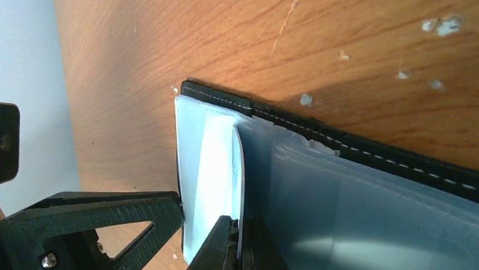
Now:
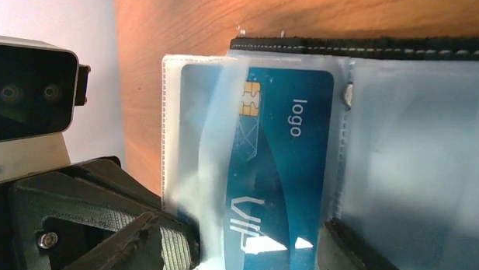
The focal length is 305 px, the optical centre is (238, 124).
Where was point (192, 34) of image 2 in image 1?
[136, 92]
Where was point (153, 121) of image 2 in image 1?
[108, 174]
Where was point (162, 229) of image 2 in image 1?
moved
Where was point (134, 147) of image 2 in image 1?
hidden
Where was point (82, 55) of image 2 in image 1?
[31, 116]
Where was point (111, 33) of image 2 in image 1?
[61, 90]
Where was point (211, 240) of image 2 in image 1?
moved
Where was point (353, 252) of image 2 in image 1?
on the gripper
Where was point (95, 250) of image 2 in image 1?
on the gripper
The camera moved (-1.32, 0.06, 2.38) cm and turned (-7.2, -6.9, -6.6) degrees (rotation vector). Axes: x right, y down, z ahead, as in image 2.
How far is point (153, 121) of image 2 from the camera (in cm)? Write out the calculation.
Match in image 1: (108, 174)
Lens distortion: small
Without the rotation = (108, 174) rotated by (7.2, 6.9, 6.6) degrees = (148, 122)
Shift in x = 148 - 153 = -5 px, too small to triangulate
Depth by eye ≈ 34.5 cm
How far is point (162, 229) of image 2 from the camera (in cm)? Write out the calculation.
Match in image 1: it moved, so can't triangulate
Depth by eye ≈ 11.1 cm
